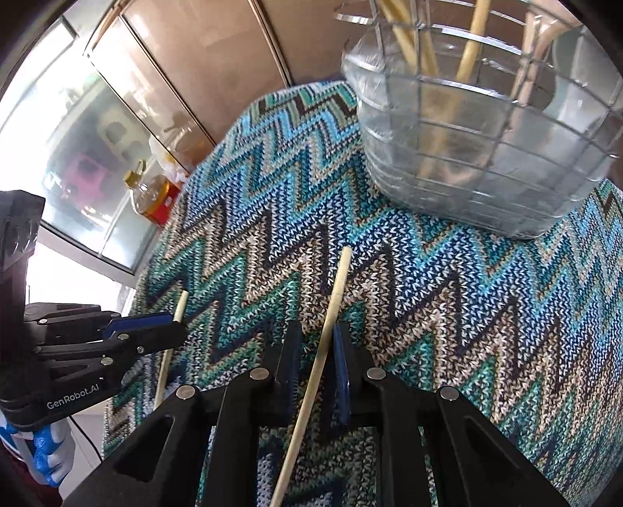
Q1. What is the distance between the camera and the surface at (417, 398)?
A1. I'd estimate 6.9 centimetres.

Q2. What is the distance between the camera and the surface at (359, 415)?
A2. I'd estimate 6.6 centimetres.

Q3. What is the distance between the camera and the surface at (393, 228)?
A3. I'd estimate 13.9 centimetres.

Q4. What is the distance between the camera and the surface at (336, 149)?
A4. I'd estimate 17.2 centimetres.

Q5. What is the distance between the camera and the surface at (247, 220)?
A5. I'd estimate 16.7 centimetres.

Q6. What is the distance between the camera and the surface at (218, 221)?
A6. I'd estimate 17.2 centimetres.

